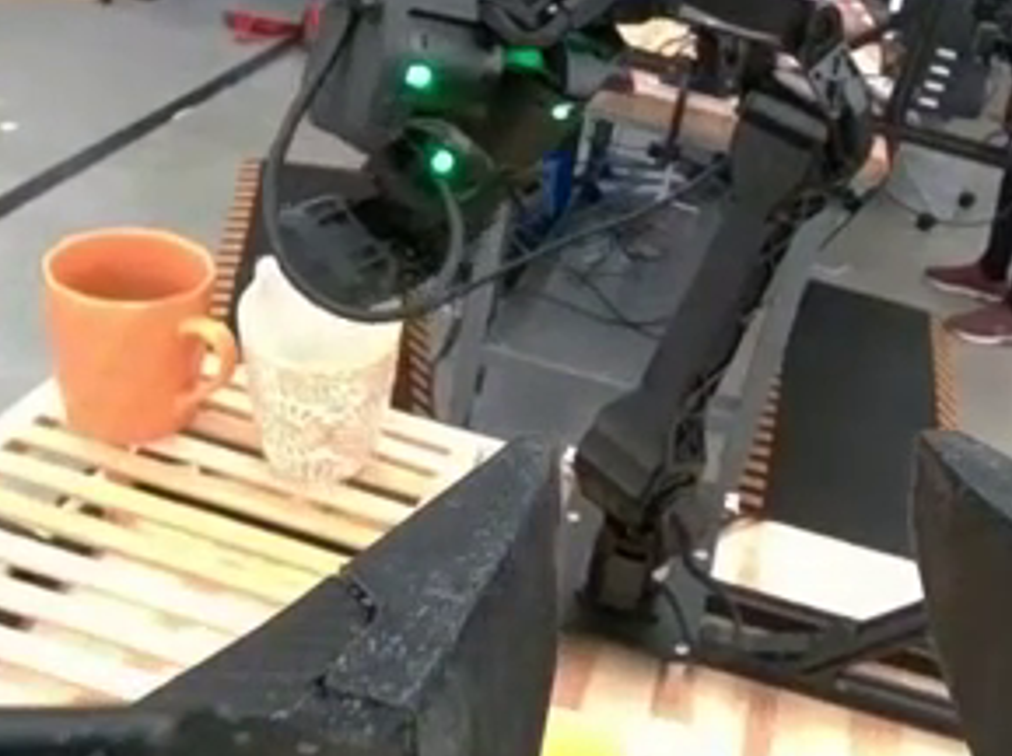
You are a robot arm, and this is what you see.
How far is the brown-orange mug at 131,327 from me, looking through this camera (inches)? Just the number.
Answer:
24.0
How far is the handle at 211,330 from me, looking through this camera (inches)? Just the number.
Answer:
24.9
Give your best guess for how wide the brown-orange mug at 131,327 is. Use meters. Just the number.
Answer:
0.089
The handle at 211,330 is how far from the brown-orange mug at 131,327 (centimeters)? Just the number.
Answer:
4.2
